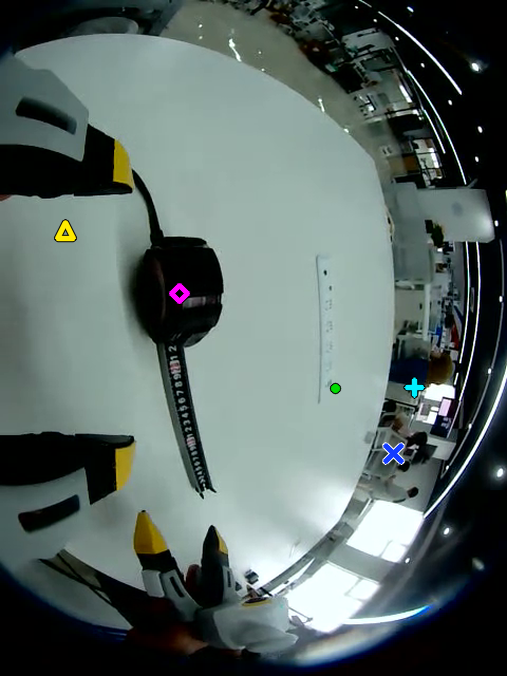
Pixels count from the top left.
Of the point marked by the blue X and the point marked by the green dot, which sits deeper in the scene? the point marked by the blue X
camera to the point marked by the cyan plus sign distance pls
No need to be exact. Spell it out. eight feet
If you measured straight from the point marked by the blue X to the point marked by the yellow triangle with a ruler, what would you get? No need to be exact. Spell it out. twelve feet
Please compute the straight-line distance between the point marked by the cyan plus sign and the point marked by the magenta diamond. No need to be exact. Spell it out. twelve feet
